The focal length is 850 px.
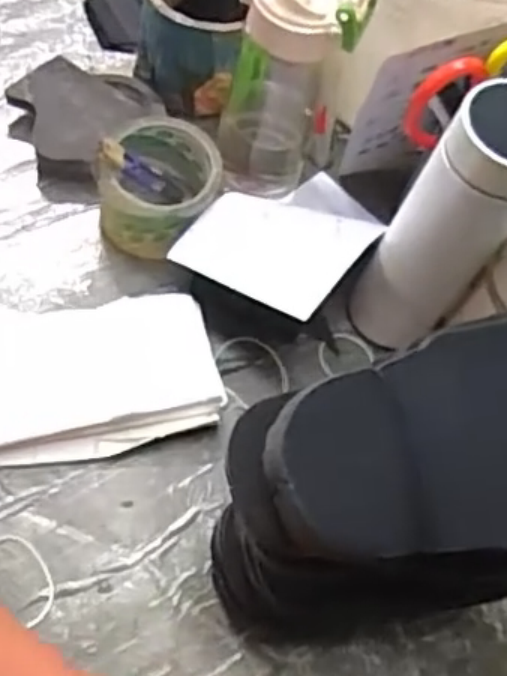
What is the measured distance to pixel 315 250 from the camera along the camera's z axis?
0.61 m

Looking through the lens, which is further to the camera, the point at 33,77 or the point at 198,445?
the point at 33,77

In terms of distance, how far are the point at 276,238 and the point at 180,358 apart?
111mm

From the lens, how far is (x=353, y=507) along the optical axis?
0.40 m

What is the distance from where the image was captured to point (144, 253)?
0.65 metres

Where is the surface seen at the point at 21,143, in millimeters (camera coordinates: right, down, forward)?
(-193, -161, 679)

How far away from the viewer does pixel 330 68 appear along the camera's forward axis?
0.66m

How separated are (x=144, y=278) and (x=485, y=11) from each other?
1.015ft

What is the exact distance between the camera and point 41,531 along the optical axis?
550 mm

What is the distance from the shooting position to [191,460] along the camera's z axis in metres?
0.59

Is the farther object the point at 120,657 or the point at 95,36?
the point at 95,36

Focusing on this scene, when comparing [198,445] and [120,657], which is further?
[198,445]

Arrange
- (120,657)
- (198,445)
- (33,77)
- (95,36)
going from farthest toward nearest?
(95,36), (33,77), (198,445), (120,657)

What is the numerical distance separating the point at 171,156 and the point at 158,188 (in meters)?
0.03

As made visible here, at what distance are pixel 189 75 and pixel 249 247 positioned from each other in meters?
0.18

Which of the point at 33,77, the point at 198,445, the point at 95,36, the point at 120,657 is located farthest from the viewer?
the point at 95,36

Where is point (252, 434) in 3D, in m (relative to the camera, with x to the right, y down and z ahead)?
(-0.001, 0.047, 0.428)

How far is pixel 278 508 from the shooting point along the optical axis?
412mm

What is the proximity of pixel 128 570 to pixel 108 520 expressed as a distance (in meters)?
0.03

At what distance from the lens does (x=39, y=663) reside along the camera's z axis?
1.338 feet

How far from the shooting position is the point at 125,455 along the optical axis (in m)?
0.58

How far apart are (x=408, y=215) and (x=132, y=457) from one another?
24.4 cm

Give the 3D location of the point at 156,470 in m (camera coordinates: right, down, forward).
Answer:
(-0.066, 0.089, 0.582)
